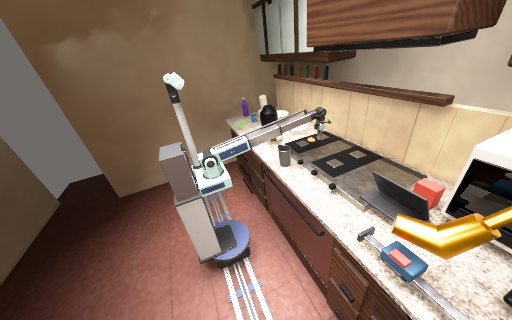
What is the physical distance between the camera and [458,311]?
0.60m

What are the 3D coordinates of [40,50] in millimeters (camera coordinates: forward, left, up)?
(2009, 2282, 1160)

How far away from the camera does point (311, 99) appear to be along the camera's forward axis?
2120 mm

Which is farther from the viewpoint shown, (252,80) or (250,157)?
(252,80)

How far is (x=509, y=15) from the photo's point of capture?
1.03 metres

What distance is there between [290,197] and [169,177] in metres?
0.89

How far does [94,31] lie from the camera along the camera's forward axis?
6.898 ft

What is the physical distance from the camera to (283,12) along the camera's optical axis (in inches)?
76.87

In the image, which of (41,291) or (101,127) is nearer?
(41,291)

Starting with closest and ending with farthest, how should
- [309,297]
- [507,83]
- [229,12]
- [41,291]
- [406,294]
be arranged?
[406,294] < [507,83] < [309,297] < [41,291] < [229,12]

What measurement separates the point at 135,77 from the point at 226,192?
191.8 centimetres

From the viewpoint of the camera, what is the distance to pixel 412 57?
1.49 meters

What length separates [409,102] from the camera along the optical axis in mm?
1223

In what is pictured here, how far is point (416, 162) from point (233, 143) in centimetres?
126.9

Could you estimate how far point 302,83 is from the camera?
2.18m

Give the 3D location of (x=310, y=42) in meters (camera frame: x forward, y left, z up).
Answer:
(1.481, -0.426, 0.918)

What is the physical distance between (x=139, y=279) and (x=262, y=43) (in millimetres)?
3059

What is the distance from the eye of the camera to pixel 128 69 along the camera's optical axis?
2.36m

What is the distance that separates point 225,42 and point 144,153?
1996mm

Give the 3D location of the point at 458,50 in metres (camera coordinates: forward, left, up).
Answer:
(1.245, -1.329, 0.719)

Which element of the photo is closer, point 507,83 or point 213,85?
point 507,83

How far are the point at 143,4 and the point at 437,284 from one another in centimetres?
331.9

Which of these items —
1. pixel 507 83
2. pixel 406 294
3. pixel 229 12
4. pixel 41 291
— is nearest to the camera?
pixel 406 294
